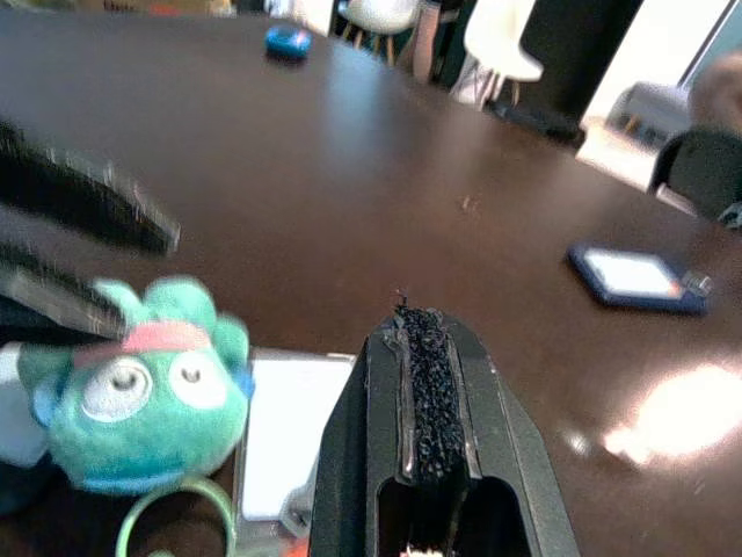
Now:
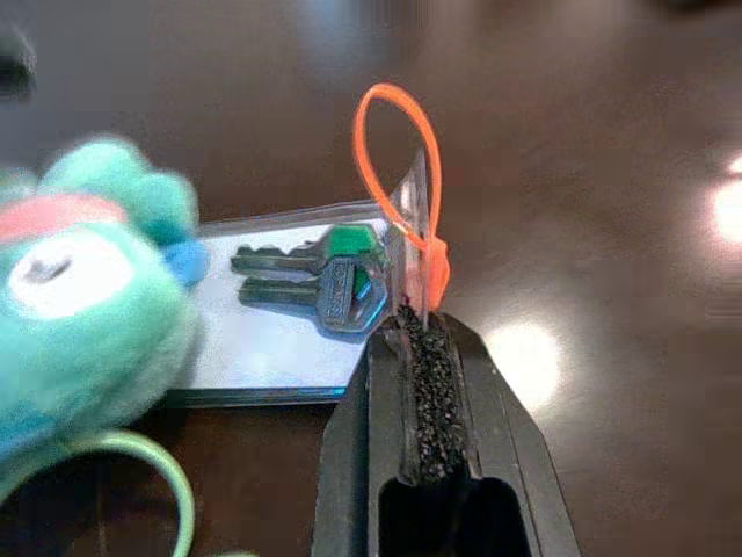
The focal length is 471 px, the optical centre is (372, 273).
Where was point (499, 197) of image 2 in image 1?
hidden
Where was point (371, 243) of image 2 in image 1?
hidden
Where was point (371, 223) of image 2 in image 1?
hidden
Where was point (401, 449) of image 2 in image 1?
on the gripper
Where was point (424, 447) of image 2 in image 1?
on the gripper
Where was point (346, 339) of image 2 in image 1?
hidden
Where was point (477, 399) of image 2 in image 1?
on the gripper
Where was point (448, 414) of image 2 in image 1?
on the gripper
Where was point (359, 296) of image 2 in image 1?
hidden
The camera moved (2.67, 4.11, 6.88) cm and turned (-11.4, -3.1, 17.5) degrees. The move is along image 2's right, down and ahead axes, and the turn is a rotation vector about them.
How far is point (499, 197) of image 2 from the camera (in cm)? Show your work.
Same point in image 1: hidden, so can't triangulate
Depth by eye ≈ 16.8 cm
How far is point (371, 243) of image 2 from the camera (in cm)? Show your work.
Same point in image 1: hidden, so can't triangulate
Depth by eye ≈ 13.4 cm
